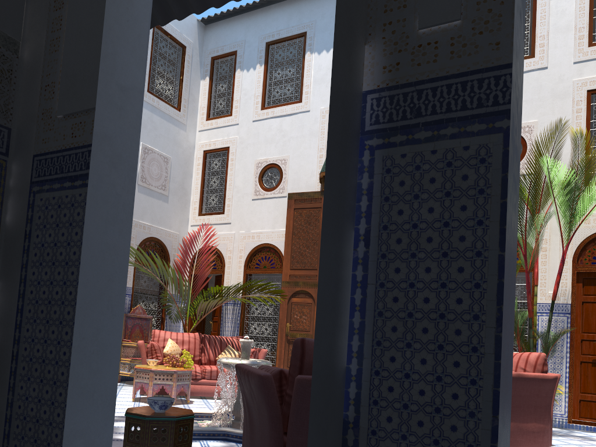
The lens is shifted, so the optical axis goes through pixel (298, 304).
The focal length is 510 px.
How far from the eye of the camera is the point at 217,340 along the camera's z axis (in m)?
5.80

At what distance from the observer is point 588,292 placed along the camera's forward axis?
4908mm

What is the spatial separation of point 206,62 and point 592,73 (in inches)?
202

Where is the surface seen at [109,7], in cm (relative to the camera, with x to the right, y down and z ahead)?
(-48, -75, 129)

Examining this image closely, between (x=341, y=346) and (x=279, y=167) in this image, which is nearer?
(x=341, y=346)

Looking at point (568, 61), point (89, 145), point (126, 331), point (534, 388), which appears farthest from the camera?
point (126, 331)

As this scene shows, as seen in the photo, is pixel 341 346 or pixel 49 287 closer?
pixel 341 346

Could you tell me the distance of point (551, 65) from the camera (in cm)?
524

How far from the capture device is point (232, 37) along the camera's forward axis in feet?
24.1

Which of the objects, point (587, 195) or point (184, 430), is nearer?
point (184, 430)

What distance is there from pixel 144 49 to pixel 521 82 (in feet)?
3.28

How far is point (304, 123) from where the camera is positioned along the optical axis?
6.63m

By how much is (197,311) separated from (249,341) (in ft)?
7.21

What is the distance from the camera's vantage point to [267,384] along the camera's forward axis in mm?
1787

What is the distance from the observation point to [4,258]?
1663 millimetres

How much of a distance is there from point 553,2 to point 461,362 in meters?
5.92

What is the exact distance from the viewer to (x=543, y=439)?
3632 millimetres

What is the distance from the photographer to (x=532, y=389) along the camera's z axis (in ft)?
11.8

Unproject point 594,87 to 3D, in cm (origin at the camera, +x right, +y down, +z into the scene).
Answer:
(292, -214, 502)

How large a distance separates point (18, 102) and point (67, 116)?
302 mm

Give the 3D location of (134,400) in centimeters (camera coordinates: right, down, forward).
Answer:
(-152, 89, 471)

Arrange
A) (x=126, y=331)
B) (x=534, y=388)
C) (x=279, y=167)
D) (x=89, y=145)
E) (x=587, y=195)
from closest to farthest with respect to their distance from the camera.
(x=89, y=145)
(x=534, y=388)
(x=587, y=195)
(x=126, y=331)
(x=279, y=167)

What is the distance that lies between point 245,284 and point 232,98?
3.05 meters
